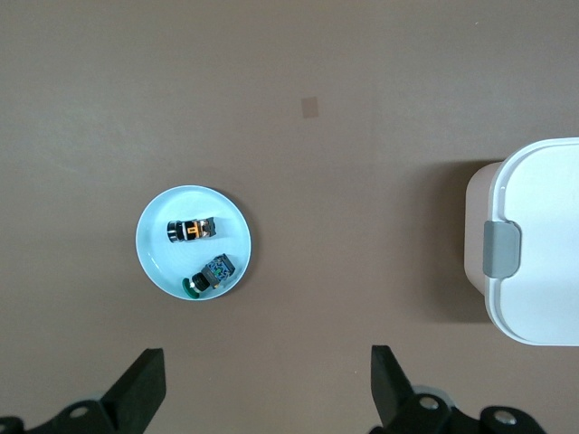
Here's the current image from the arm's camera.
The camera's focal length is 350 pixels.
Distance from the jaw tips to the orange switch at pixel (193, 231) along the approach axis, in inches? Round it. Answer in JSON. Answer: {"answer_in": 14}
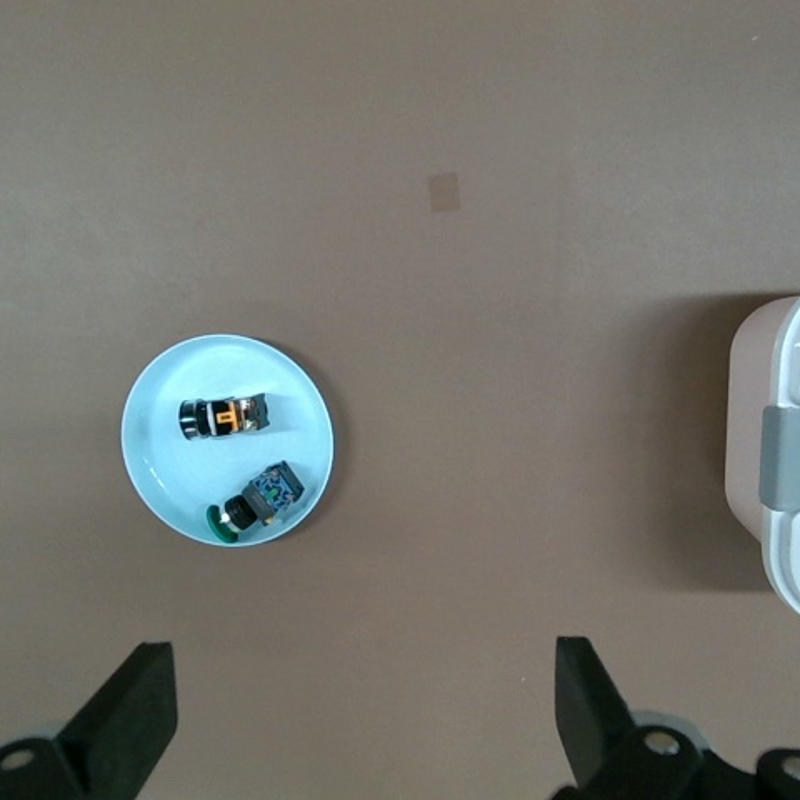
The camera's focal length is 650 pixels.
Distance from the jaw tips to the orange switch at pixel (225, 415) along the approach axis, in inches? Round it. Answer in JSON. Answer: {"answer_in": 14}
